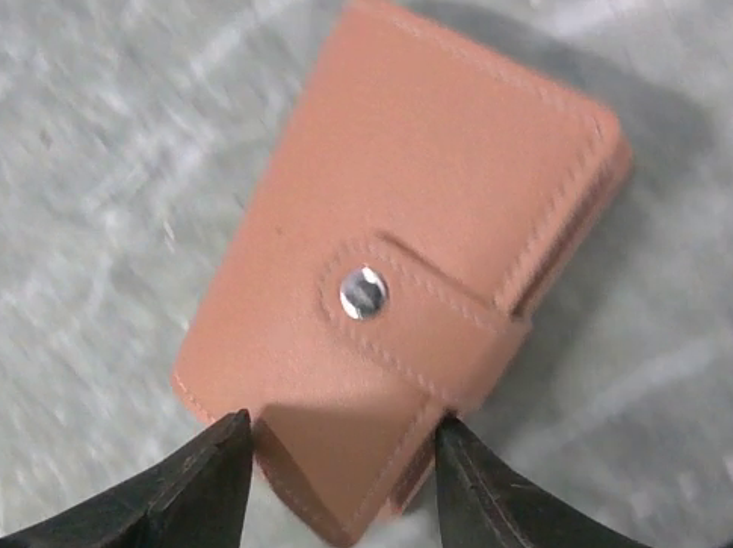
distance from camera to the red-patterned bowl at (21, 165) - Not in view
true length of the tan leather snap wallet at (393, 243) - 99 millimetres
